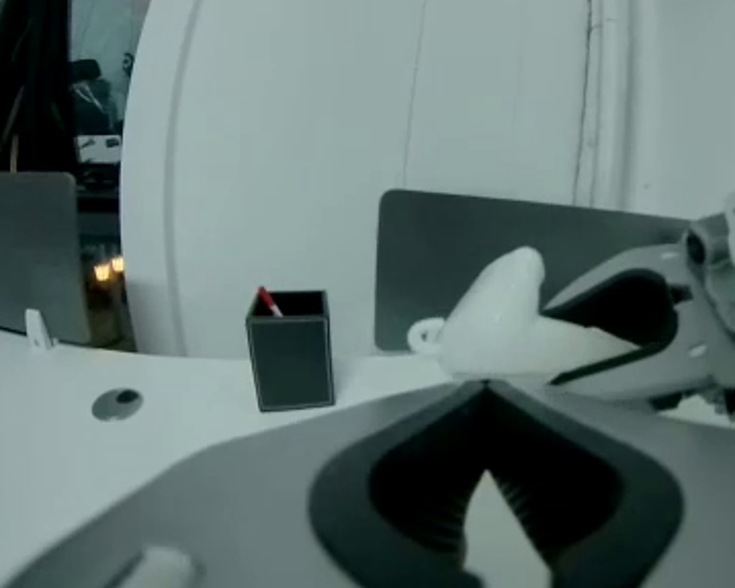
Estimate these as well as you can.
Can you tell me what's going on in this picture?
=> A gripper is in the foreground at a white table, with another gripper on the right by a white object and a dark holder standing nearby.
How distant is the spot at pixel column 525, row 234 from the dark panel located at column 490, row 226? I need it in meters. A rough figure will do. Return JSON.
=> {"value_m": 0.07}
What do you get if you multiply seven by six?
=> Seven times six is forty-two.
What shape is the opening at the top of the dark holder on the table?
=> Roughly square
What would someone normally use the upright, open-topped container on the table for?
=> Holding pens and pencils
